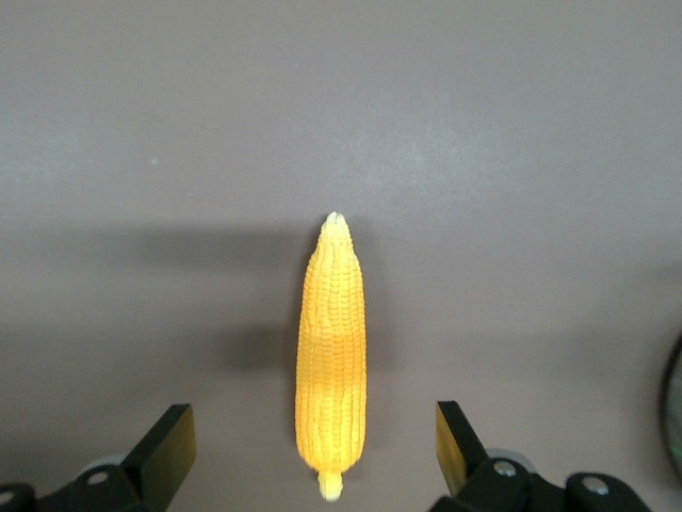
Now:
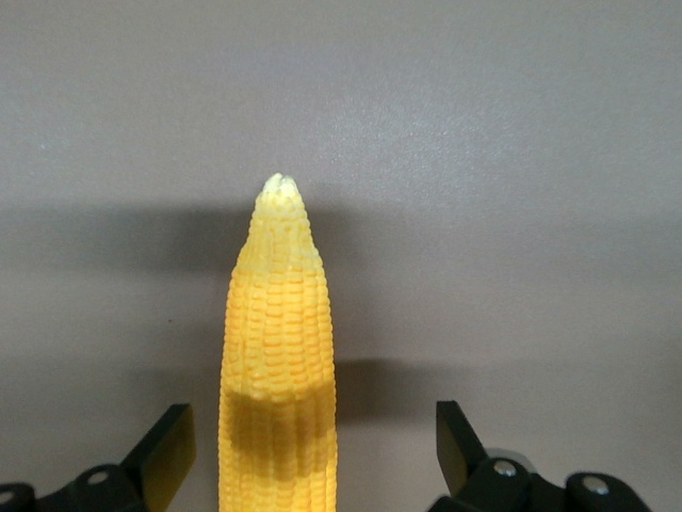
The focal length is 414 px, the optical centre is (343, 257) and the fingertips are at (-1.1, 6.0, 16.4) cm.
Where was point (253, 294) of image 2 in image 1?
[322, 280]
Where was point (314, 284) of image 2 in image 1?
[357, 275]
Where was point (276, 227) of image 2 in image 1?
[334, 243]
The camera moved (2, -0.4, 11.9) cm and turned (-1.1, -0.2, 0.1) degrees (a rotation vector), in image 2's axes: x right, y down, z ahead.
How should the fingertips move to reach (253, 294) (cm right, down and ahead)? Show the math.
In image 1: (322, 280)
Lens distortion: small
Without the rotation = (322, 280) rotated by (1.1, 0.2, -0.1) degrees = (323, 272)
Parallax in x = 323 - 253 = 70 px
Pixels from centre = 323 - 343 = -20 px
Depth = (focal length * move right - pixels from centre * move ahead) / parallax = (414 * 2 - (-20) * 11.9) / 70 = (828 - (-238)) / 70 = 1066 / 70 = 15.2 cm
Right of the camera = (x - centre x) * depth / focal length = (253 - 343) * 15.2 / 414 = -3.3 cm
Down from the camera = (y - centre y) * depth / focal length = (294 - 257) * 15.2 / 414 = 1.4 cm
From the fingertips = (right, down, depth) - fingertips = (-3.3, 1.4, 15.2) - (-1.1, 6.0, 16.4) = (-2.2, -4.6, -1.2) cm
Is that point where the fingertips would close? no
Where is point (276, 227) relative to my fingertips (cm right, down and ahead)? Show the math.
In image 1: (334, 243)
Lens distortion: small
Without the rotation = (334, 243) rotated by (1.1, 0.2, -0.1) degrees = (335, 235)
Parallax in x = 335 - 276 = 59 px
Pixels from centre = 335 - 343 = -8 px
Depth = (focal length * move right - pixels from centre * move ahead) / parallax = (414 * 2 - (-8) * 11.9) / 59 = (828 - (-95.2)) / 59 = 923.2 / 59 = 15.6 cm
Right of the camera = (x - centre x) * depth / focal length = (276 - 343) * 15.6 / 414 = -2.5 cm
Down from the camera = (y - centre y) * depth / focal length = (227 - 257) * 15.6 / 414 = -1.1 cm
From the fingertips = (right, down, depth) - fingertips = (-2.5, -1.1, 15.6) - (-1.1, 6.0, 16.4) = (-1.4, -7.1, -0.8) cm
Is that point where the fingertips would close? no
